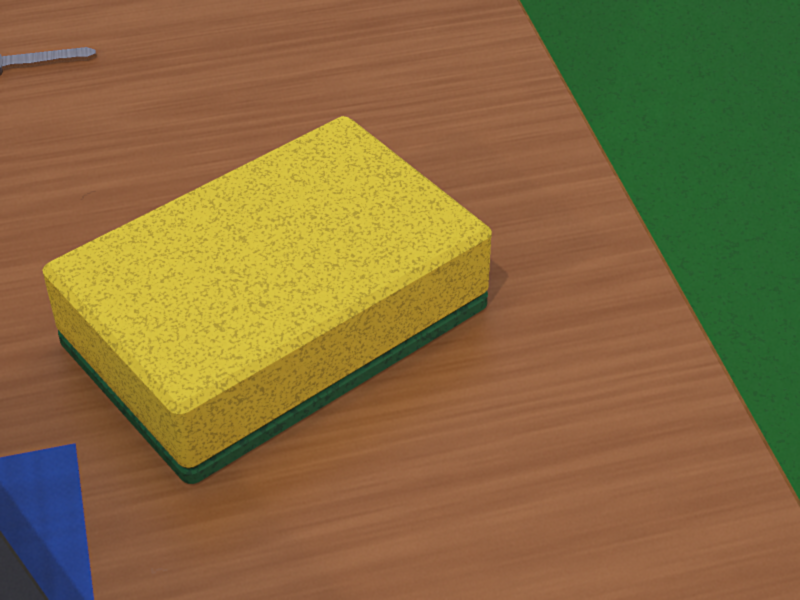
How far from the camera would you say the spot at pixel (354, 195) is? 41.1 centimeters
Distance from the spot at pixel (298, 350) to the sponge at pixel (268, 293)? 2.0 centimeters
Checking: how far is the spot at pixel (706, 265) from my camera right now? 145.2 centimeters
Camera-to-sponge at pixel (268, 293) range? 38.3 centimeters
